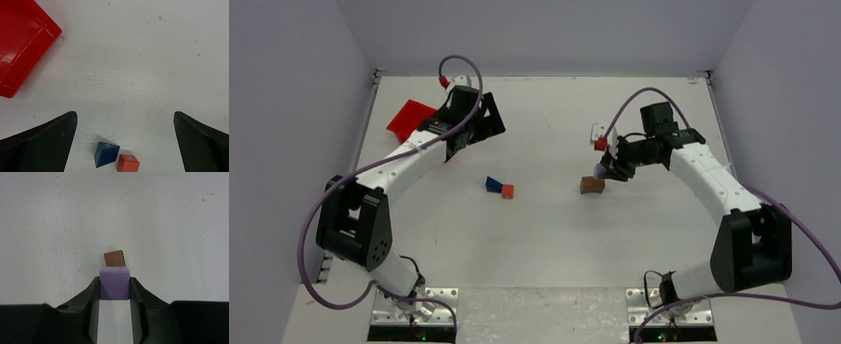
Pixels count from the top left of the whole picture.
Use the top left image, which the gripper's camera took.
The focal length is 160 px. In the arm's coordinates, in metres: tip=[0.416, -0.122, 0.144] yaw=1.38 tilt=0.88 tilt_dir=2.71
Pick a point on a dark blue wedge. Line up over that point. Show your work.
Dark blue wedge: at (106, 153)
Going straight down, the gripper lands at: (104, 110)
Gap right in the picture ≈ 0.000 m
Gap up in the picture ≈ -0.068 m
Picture right, in the arm's axes = (cos(yaw), sin(yaw)) = (cos(1.38), sin(1.38)) = (0.190, 0.982)
Picture up, in the arm's axes = (-sin(yaw), cos(yaw)) = (-0.982, 0.190)
Move = gap right × picture right + gap up × picture up = 0.000 × (0.190, 0.982) + (-0.068) × (-0.982, 0.190) = (0.067, -0.013) m
Target = tip + move = (0.416, -0.122) + (0.067, -0.013) = (0.483, -0.135) m
Length of the move = √(0.067² + (-0.013)²) = 0.068 m
Lined up to begin with (within 0.02 m)? 0.068 ≥ 0.02, so no
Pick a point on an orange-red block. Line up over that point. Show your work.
Orange-red block: at (128, 166)
Going straight down, the gripper lands at: (104, 110)
Gap right in the picture ≈ 0.035 m
Gap up in the picture ≈ -0.094 m
Picture right, in the arm's axes = (cos(yaw), sin(yaw)) = (cos(1.38), sin(1.38)) = (0.190, 0.982)
Picture up, in the arm's axes = (-sin(yaw), cos(yaw)) = (-0.982, 0.190)
Move = gap right × picture right + gap up × picture up = 0.035 × (0.190, 0.982) + (-0.094) × (-0.982, 0.190) = (0.099, 0.017) m
Target = tip + move = (0.416, -0.122) + (0.099, 0.017) = (0.515, -0.105) m
Length of the move = √(0.099² + 0.017²) = 0.100 m
Lined up to begin with (within 0.02 m)? 0.100 ≥ 0.02, so no
